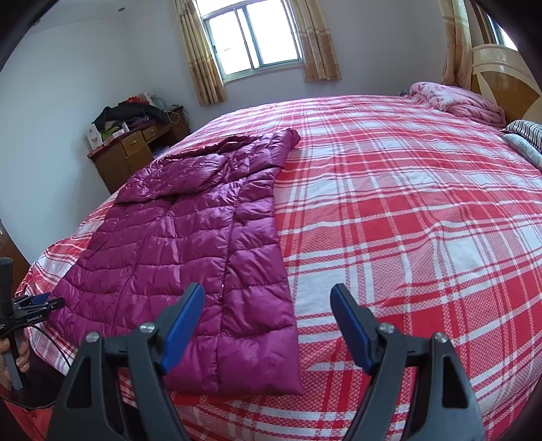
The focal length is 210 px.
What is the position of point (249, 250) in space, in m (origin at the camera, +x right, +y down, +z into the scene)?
(-0.020, 0.023, 0.230)

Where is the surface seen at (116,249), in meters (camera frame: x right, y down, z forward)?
(-0.284, 0.036, 0.314)

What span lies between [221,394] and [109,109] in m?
2.434

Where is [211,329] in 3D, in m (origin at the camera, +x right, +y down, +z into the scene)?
(-0.053, 0.094, 0.175)

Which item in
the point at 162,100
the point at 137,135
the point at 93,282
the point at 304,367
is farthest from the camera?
the point at 162,100

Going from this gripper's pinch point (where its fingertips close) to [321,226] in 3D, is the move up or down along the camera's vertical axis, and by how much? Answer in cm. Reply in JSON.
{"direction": "up", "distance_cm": 4.1}

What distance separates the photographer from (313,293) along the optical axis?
0.189 metres

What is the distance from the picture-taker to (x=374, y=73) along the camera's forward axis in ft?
4.749

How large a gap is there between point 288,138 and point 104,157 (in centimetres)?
198.8

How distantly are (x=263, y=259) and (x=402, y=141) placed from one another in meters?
0.445

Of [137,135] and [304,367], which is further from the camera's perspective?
[137,135]

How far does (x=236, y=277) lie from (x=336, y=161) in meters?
0.297

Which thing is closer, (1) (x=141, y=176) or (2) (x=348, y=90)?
(1) (x=141, y=176)

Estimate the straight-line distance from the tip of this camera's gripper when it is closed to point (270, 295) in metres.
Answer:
0.062

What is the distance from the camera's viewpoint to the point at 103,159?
147.8 centimetres

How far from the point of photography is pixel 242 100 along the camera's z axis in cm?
202.4

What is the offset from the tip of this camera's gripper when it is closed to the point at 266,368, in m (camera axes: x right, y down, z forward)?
(-0.002, 0.070, 0.006)

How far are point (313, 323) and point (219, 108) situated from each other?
2.553 metres

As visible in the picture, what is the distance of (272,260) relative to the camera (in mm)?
215

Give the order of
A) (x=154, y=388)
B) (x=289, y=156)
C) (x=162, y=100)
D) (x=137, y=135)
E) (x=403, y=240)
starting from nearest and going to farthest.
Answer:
(x=154, y=388) < (x=403, y=240) < (x=289, y=156) < (x=137, y=135) < (x=162, y=100)

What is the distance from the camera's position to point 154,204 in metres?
0.387

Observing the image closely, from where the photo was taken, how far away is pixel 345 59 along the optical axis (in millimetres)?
1446

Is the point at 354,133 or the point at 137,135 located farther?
the point at 137,135

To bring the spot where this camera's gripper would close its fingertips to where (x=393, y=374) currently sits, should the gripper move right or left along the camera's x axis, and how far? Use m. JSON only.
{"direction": "right", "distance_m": 0.041}

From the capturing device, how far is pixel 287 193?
12.84 inches

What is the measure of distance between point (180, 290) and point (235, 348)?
99 millimetres

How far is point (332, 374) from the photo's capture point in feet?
0.431
